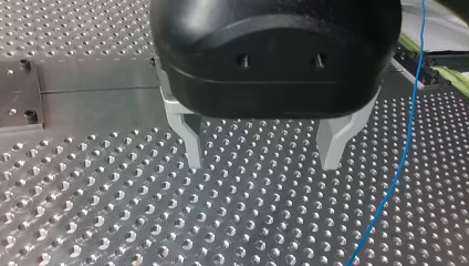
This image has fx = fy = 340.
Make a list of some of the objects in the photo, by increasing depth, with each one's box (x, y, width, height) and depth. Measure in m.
1. metal plate: [0, 80, 469, 186]; 0.293 m
2. metal plate: [0, 60, 43, 72]; 0.326 m
3. metal plate: [0, 0, 158, 92]; 0.413 m
4. green strap: [399, 32, 20, 21]; 0.716 m

